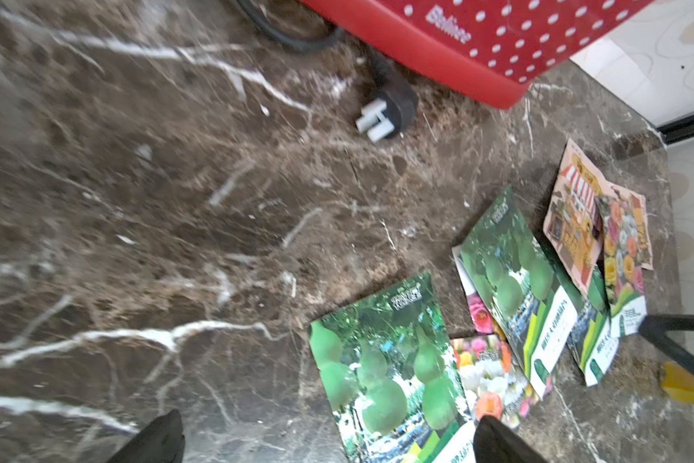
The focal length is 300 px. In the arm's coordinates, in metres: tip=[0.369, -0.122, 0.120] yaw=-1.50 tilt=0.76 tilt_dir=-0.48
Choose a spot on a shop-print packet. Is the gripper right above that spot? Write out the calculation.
Shop-print packet: pixel (570, 218)
Where the gripper would land: (249, 373)
Gap right in the image ≈ 0.379 m
Gap up in the image ≈ 0.141 m
Image right, in the arm's axes = (cos(yaw), sin(yaw)) = (cos(-1.50), sin(-1.50)) = (0.071, -0.997)
Image up, in the arm's axes = (-sin(yaw), cos(yaw)) = (0.997, 0.071)
Move = gap right * image right + gap up * image up = 0.379 * (0.071, -0.997) + 0.141 * (0.997, 0.071) = (0.167, -0.368) m
New position = tip + move = (0.369, -0.122) + (0.167, -0.368) = (0.536, -0.490) m
Length of the move = sqrt(0.167^2 + (-0.368)^2) = 0.404 m
Lined up (within 0.02 m)? 0.404 >= 0.02, so no
